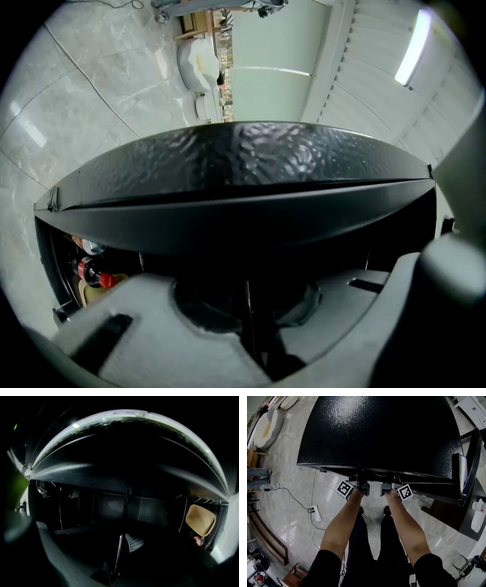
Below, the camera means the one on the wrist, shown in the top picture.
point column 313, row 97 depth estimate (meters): 1.96
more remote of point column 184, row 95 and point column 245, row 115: point column 245, row 115
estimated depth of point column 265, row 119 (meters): 2.77
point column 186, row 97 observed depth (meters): 1.29
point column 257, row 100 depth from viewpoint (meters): 2.29
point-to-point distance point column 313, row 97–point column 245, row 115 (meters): 1.75
